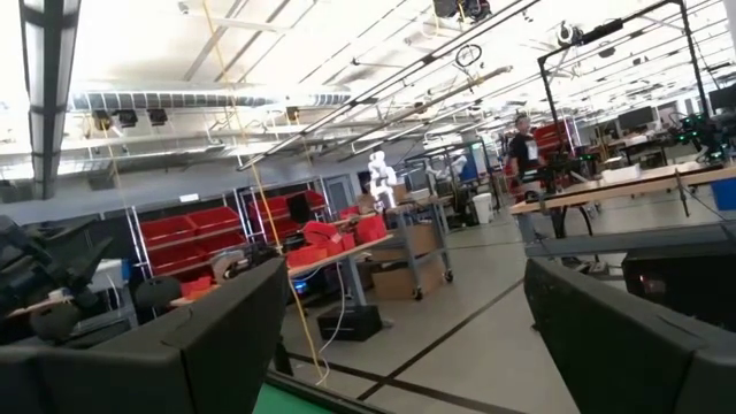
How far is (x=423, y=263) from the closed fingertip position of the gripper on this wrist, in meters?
3.830

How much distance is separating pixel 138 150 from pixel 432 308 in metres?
3.551

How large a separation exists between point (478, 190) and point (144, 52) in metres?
4.200

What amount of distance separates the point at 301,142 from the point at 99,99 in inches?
89.69

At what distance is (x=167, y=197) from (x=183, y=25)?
1.903 meters

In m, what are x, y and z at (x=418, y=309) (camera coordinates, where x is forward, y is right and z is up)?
(3.430, 0.447, -0.930)

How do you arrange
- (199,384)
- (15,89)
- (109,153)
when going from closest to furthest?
(199,384)
(15,89)
(109,153)

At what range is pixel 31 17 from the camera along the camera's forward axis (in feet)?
5.629

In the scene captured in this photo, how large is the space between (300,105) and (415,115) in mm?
1536

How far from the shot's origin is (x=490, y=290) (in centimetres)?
346.1

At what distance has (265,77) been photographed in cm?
435.3

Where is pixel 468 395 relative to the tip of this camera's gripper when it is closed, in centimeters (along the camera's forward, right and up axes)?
(183.0, 51.0, -95.8)

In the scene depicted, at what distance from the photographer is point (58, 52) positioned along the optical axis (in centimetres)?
199.2

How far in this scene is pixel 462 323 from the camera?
2872 mm

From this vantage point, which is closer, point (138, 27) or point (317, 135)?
point (138, 27)

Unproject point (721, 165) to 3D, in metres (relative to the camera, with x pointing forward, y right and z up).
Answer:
(1.874, 1.797, 0.227)

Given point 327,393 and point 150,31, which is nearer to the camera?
point 327,393

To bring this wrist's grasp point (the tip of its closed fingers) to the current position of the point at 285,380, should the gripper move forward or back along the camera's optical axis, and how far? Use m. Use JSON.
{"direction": "forward", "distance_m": 0.553}

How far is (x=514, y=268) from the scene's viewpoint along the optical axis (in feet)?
13.002

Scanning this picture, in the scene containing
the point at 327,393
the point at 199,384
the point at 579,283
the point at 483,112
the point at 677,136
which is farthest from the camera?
the point at 483,112

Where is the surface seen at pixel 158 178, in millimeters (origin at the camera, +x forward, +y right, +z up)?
(4180, -2399, 347)

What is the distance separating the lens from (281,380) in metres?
0.669

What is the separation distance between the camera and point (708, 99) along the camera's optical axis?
226.5cm

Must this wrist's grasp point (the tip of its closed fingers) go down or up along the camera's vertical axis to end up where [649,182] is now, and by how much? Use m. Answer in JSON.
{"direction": "up", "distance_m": 0.161}

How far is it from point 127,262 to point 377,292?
2.431m

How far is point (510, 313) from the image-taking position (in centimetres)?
282.6

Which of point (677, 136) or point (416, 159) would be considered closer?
point (677, 136)
